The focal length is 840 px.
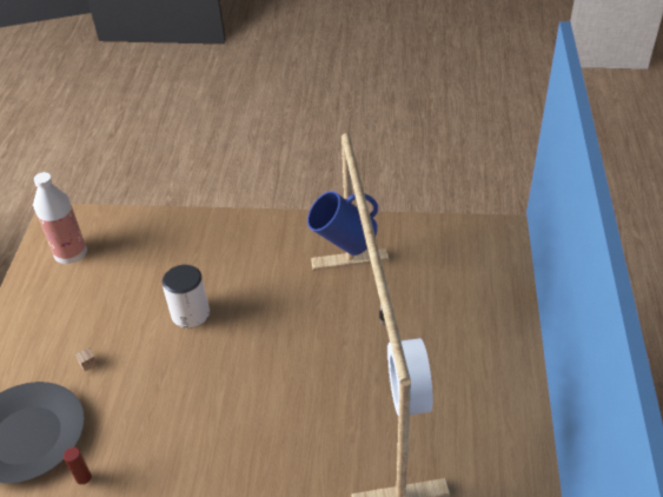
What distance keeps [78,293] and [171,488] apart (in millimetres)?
502

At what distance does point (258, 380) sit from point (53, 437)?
0.364 metres

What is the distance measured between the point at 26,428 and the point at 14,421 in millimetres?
29

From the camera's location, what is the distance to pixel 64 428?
4.939 feet

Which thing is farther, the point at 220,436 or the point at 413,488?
the point at 220,436

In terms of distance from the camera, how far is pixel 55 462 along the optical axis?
1444 millimetres

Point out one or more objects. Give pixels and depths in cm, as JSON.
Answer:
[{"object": "bottle", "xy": [58, 222], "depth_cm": 171.0}, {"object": "can", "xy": [186, 296], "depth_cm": 158.8}, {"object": "cylinder", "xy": [77, 465], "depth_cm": 139.1}, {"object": "plate", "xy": [22, 432], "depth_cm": 150.6}]

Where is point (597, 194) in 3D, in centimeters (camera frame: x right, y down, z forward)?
(38.2, -7.7, 118.3)

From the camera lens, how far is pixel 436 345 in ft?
5.253

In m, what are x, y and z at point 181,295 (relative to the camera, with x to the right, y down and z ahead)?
(-0.277, 0.086, 1.583)

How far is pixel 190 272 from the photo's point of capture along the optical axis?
1.611m

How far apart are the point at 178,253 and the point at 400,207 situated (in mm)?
1290

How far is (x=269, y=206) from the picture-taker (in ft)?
9.776

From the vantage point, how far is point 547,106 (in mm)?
1619

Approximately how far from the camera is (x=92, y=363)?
1595 mm

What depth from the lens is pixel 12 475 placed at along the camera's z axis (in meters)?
1.437

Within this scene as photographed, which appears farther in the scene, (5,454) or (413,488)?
(5,454)
